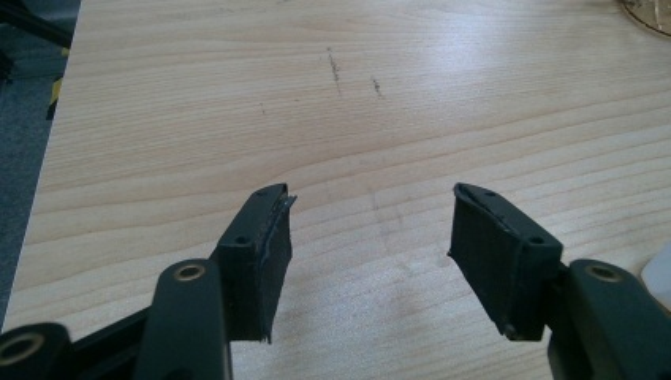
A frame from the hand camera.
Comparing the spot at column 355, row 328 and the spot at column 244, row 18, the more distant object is the spot at column 244, row 18.
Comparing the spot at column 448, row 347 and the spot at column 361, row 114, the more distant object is the spot at column 361, row 114.
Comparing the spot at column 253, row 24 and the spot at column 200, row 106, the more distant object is the spot at column 253, row 24.
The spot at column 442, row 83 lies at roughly 19 centimetres from the camera.
